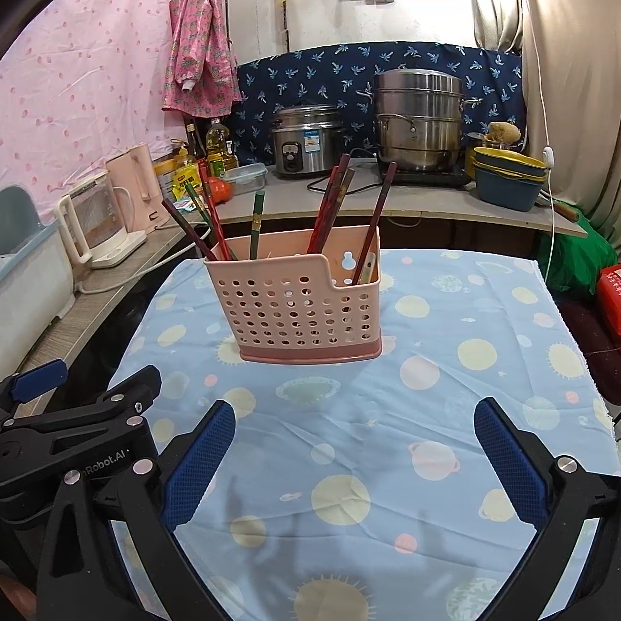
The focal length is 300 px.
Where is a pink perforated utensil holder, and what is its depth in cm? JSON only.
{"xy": [290, 309], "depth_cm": 31.0}
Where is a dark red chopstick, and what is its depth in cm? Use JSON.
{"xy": [391, 169], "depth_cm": 28.5}
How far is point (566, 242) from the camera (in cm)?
73.6
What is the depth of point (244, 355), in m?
0.37
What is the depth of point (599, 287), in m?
0.72
